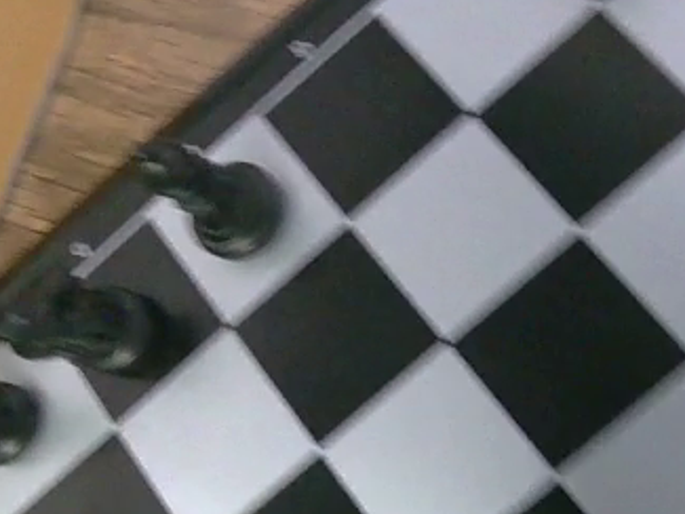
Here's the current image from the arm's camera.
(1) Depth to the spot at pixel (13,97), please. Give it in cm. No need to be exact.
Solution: about 21 centimeters
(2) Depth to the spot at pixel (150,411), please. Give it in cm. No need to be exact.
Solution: about 17 centimeters
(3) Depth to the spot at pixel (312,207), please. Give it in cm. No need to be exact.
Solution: about 17 centimeters
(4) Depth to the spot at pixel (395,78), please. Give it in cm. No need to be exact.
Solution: about 17 centimeters
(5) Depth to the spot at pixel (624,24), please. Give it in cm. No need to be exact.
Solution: about 16 centimeters
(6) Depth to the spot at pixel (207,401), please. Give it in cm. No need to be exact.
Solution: about 16 centimeters
